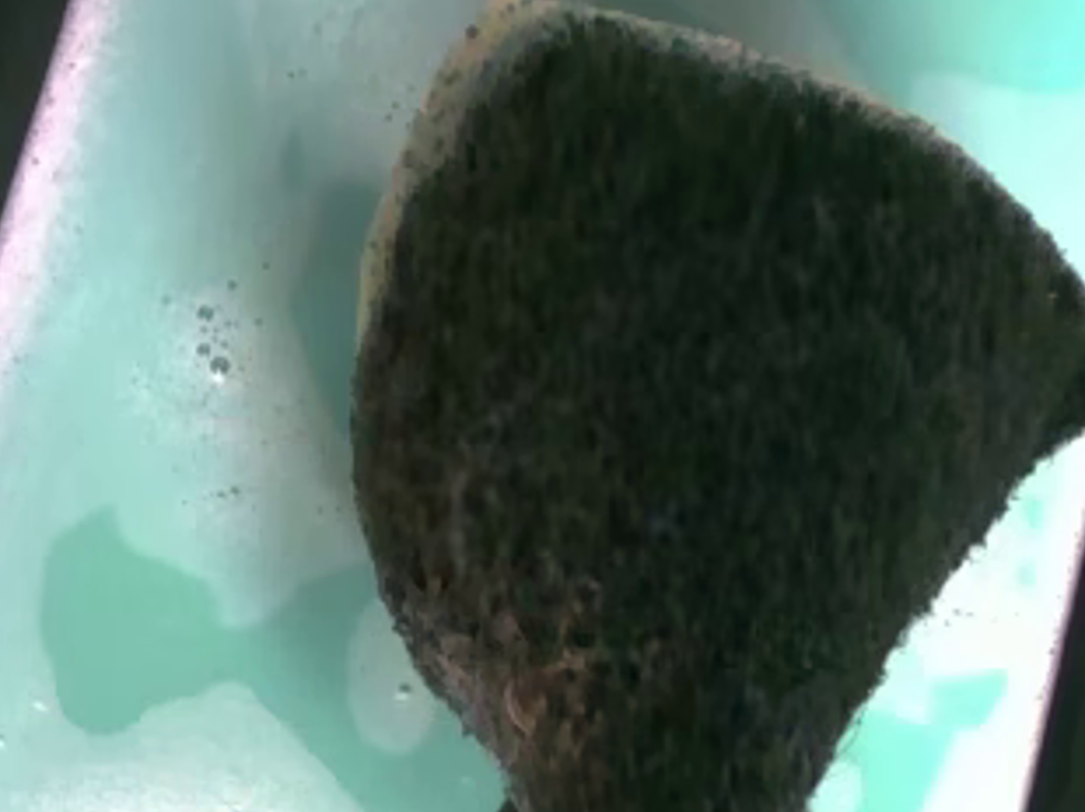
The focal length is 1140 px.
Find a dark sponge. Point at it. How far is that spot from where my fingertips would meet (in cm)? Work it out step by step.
Where the fingertips would meet: at (642, 807), depth ≈ 9.5 cm
Dark sponge: at (740, 348), depth ≈ 7.2 cm
Ahead = object depth − fingertip depth = 7.2 − 9.5 = -2.3 cm
Right of the fingertips ≈ 0.6 cm
Down from the fingertips ≈ -3.7 cm
Distance = √(ahead² + right² + down²) = √((-2.3)² + 0.6² + (-3.7)²) = 4.4 cm
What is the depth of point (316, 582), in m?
0.165
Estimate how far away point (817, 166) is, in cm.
7.4
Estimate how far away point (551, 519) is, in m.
0.071
